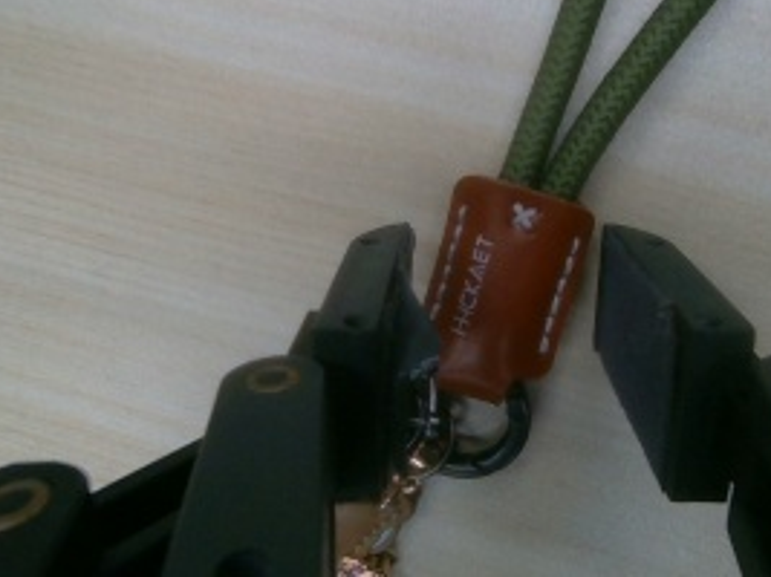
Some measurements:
**How wide do my fingers need to spread to hold the orange tag? Use a full sentence.**
A gripper closing on the orange tag needs an opening of about 0.8 inches.

**Please tell me the depth of the orange tag as seen from the camera. Use a full sentence.**
The orange tag appears at a camera distance of 3.9 inches.

